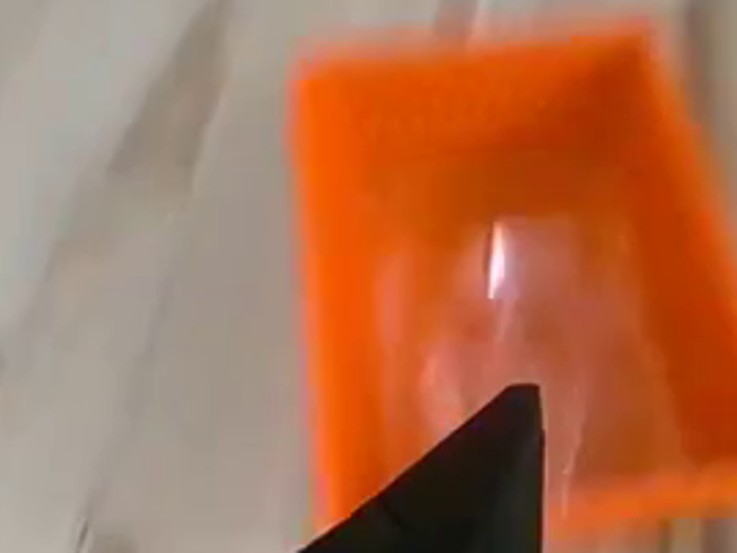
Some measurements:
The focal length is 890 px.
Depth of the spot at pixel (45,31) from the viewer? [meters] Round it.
Estimated at 0.36 m.
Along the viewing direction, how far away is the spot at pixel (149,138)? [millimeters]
About 331 mm from the camera.
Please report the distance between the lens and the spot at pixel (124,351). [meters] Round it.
Around 0.30 m.
